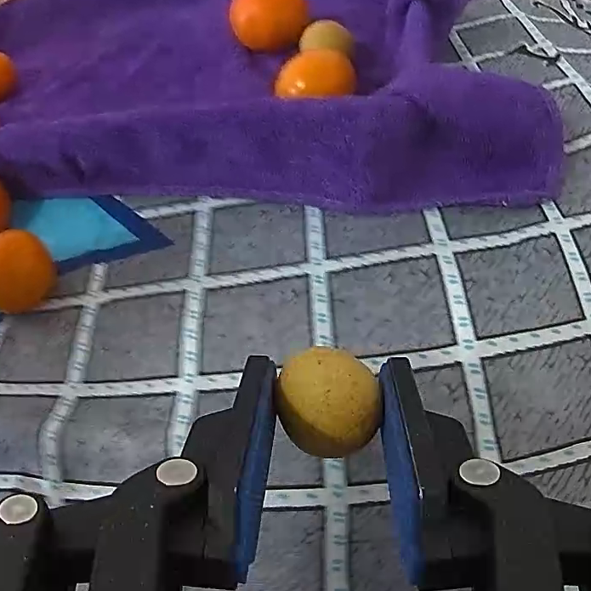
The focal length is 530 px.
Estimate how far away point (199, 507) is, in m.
0.072
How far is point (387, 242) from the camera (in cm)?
17.8
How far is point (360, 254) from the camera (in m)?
0.176
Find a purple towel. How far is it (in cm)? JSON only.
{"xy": [139, 92], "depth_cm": 25.9}
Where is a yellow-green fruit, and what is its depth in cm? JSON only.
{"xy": [328, 403], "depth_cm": 10.4}
